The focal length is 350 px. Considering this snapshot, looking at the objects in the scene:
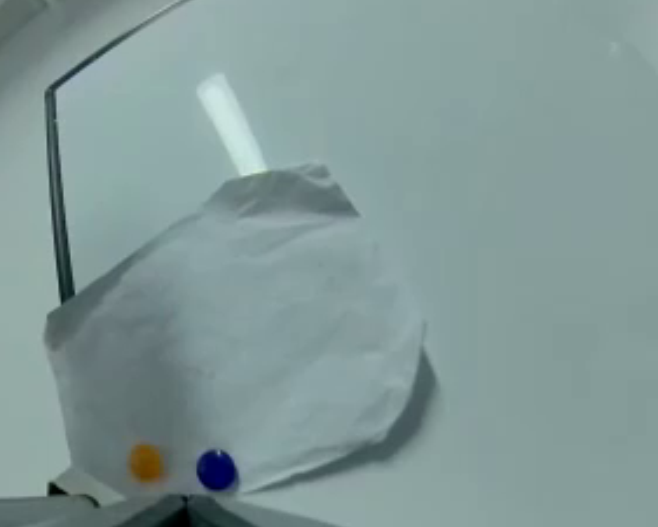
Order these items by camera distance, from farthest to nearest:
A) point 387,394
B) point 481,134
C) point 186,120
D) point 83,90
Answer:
point 83,90, point 186,120, point 481,134, point 387,394

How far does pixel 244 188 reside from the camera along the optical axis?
26.8 centimetres

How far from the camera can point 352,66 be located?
0.356 m

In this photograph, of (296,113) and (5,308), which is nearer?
(296,113)

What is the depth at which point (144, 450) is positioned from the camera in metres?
0.219

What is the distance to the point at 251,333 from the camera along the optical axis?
24.6 cm

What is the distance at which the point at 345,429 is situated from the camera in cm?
21.9

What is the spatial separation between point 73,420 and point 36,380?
1.747 ft

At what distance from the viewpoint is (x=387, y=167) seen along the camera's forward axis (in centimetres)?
30.5

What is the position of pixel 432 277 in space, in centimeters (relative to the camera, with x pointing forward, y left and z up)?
(26.6, -7.3, -0.9)

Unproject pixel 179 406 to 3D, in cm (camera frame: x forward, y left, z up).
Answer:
(23.4, 10.7, -10.8)

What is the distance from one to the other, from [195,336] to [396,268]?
0.497 feet

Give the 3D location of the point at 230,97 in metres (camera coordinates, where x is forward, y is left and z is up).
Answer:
(0.357, 0.092, 0.178)

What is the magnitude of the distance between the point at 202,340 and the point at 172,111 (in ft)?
0.889

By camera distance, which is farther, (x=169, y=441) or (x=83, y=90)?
(x=83, y=90)

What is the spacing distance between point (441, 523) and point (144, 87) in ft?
1.724

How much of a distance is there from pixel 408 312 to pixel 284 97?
0.241m

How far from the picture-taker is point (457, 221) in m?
0.282

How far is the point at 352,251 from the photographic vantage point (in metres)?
0.253

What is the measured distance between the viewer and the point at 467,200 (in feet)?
0.947

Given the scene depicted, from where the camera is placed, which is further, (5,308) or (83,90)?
(5,308)

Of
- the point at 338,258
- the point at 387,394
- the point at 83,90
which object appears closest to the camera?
the point at 387,394

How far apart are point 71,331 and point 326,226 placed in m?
0.244
